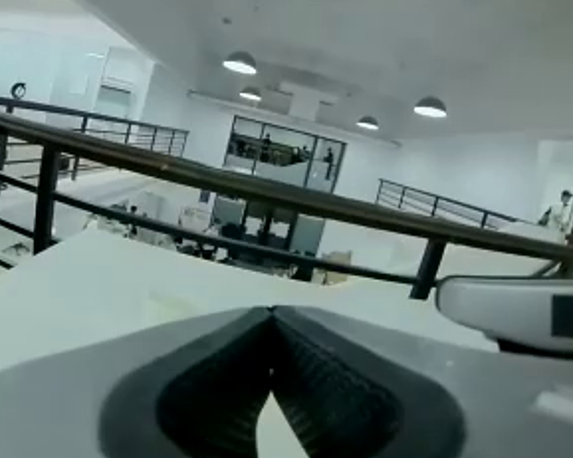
How far into the scene is the point at column 94, row 242, counting from the camera?
a: 0.49 metres
b: 0.33 metres
c: 0.73 metres
c: 0.73 metres
If I'm looking through this camera, how far away is the point at column 496, row 187?
a: 12.91 metres
b: 7.82 metres
c: 4.74 metres
c: 4.74 metres
If I'm looking through this camera, how far away is the point at column 345, row 24?
a: 4.11 metres
b: 2.60 metres
a: 4.11 metres
Depth reading at the point at column 401, row 84?
a: 3.63 metres
b: 5.75 metres
b: 5.75 metres
